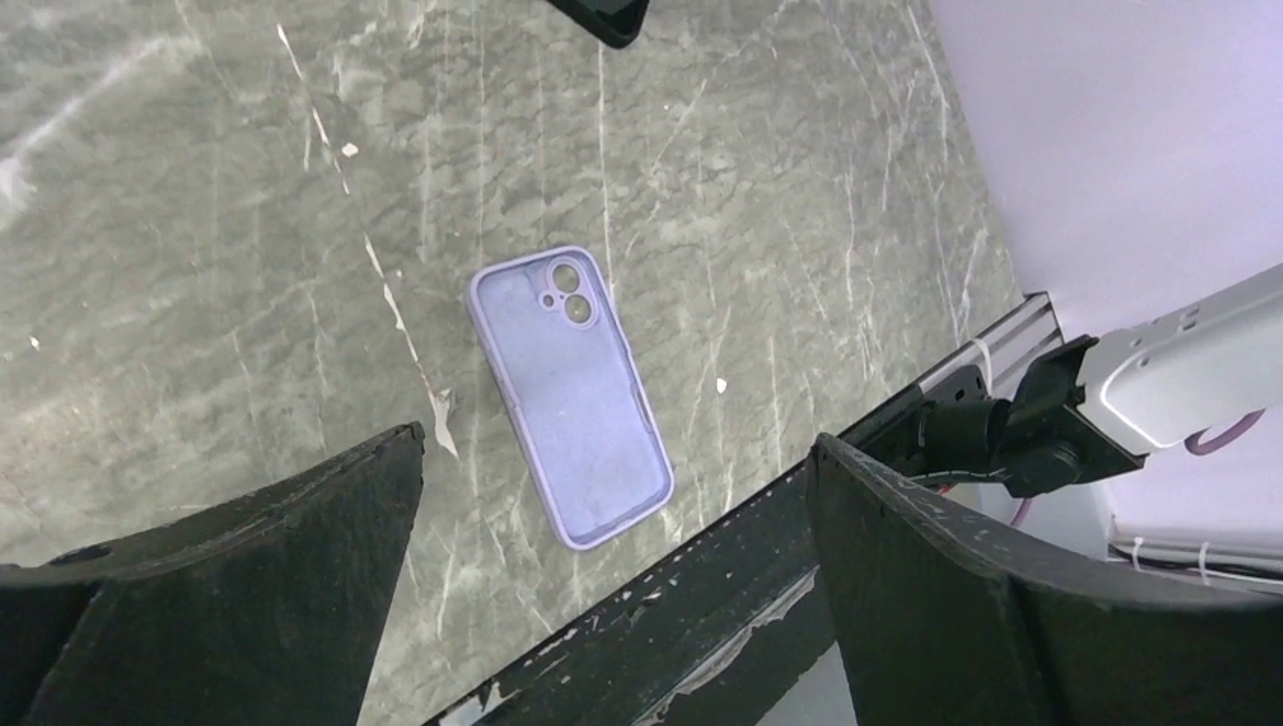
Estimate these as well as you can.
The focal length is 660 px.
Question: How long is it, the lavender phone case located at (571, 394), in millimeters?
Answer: Probably 155 mm.

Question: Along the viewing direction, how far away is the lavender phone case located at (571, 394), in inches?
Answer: Looks like 14 in.

